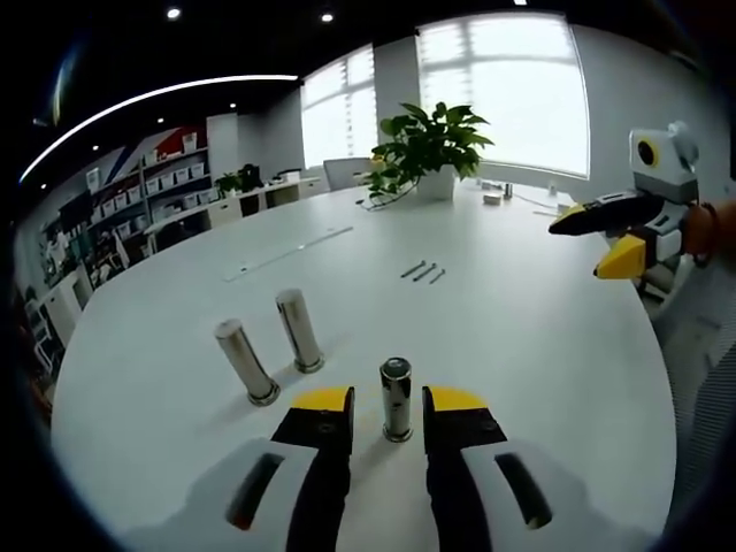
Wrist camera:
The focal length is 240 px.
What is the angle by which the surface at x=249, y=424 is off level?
0°

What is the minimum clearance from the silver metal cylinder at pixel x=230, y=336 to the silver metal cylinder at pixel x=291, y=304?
2.4 cm

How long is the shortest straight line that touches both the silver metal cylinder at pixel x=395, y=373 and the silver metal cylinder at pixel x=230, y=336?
8.4 cm

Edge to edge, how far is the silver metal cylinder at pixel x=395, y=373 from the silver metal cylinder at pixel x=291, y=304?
7.8 cm

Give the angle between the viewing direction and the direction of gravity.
63°

